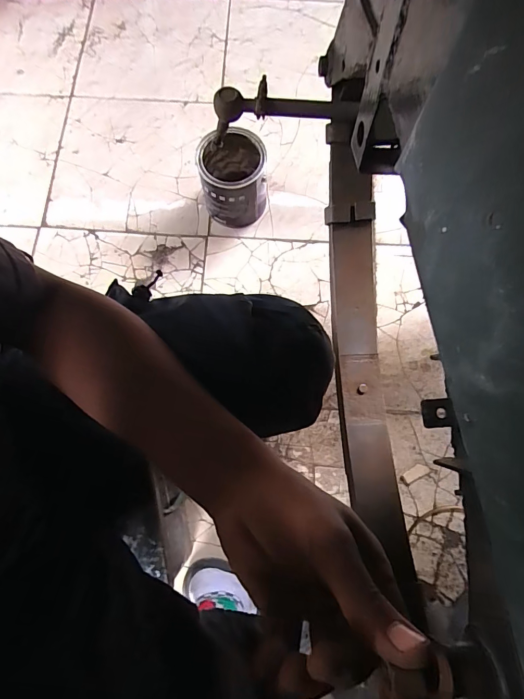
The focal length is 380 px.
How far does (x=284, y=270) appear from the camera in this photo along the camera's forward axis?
901 mm

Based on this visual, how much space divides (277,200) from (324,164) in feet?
0.47

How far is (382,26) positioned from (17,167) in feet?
2.97

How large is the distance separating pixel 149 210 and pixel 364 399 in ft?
2.19

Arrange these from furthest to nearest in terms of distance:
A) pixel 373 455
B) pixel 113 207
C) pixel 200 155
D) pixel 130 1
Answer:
pixel 130 1, pixel 113 207, pixel 200 155, pixel 373 455

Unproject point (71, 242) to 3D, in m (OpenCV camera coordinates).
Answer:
(-0.441, -0.248, 0.874)

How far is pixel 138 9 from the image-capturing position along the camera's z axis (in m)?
0.99

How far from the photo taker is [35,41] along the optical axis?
39.65 inches

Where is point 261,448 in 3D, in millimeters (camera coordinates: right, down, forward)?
(0, 66, 252)

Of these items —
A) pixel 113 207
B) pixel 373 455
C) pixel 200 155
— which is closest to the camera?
pixel 373 455

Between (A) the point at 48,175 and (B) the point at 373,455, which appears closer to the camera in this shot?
(B) the point at 373,455

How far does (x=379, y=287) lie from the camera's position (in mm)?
891

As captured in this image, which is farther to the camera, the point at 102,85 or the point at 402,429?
the point at 102,85

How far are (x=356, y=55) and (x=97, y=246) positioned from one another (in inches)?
26.87

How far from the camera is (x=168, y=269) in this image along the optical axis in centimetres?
88.2

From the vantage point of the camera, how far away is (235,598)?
23.61 inches

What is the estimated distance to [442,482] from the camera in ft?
2.51

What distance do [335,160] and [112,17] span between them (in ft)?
2.92

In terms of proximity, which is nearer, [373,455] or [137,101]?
[373,455]

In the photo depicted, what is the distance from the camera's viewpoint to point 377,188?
957 mm

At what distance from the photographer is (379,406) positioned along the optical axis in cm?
55.9

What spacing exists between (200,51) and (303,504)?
1.19 m

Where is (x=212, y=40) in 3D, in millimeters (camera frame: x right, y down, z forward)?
(-127, -795, 970)
